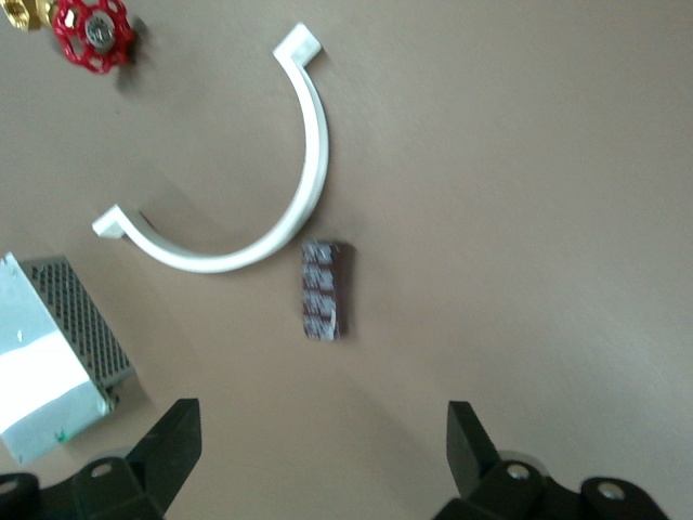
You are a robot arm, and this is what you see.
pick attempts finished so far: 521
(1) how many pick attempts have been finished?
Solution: 521 pick attempts have been finished so far.
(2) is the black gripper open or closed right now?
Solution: it's open, with a wide gap between the two fingers.
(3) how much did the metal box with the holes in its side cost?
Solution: i can't tell what it cost from the photo.
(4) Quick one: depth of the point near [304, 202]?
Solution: 26.0 cm.
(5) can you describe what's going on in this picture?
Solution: a few objects are spread out on a plain beige-grey surface, including a white curved piece, a small dark brown block with pale markings, a metal box with a perforated side and a brass fitting with a red wheel. two black gripper fingers show along the bottom edge.
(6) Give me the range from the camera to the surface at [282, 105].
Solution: 27.8 cm.
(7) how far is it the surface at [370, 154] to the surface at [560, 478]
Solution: 24.6 cm.
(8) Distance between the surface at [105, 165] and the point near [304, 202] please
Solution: 16.4 cm.
